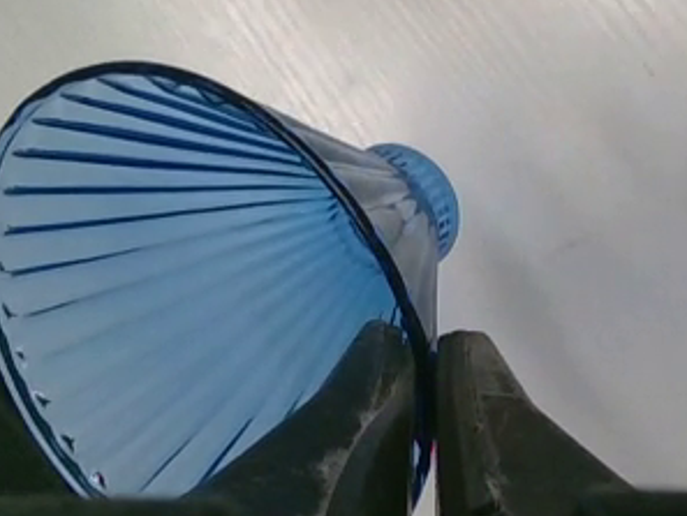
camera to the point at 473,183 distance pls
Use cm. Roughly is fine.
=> 31
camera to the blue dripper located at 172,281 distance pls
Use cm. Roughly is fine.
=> 20
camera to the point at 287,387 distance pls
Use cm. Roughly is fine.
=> 20
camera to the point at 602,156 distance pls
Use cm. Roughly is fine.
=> 30
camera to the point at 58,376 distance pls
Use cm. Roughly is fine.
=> 18
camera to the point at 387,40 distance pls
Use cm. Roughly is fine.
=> 31
